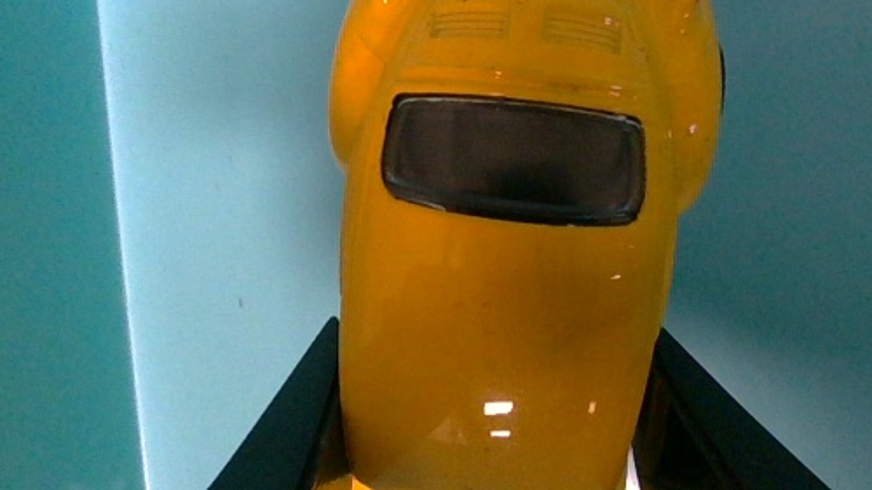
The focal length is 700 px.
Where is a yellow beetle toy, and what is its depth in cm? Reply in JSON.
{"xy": [504, 272], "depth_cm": 7.1}
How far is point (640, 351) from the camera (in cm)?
7.5
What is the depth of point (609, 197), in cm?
7.1
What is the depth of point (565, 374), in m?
0.073
